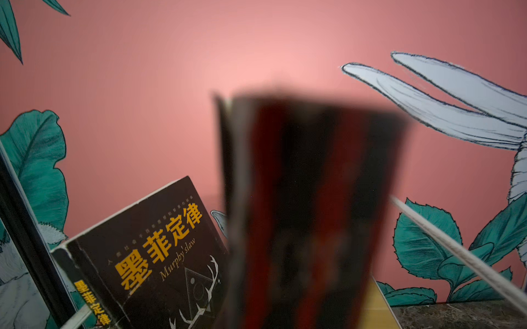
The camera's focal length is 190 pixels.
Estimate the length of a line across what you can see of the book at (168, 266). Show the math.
Real span ≈ 15.3 cm
Endpoints: (91, 310), (220, 238)
Span in pixels = √((220 - 91)² + (310 - 238)²) = 148 px
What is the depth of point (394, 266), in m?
0.46
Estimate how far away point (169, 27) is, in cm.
36.4
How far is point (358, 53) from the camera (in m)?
0.36
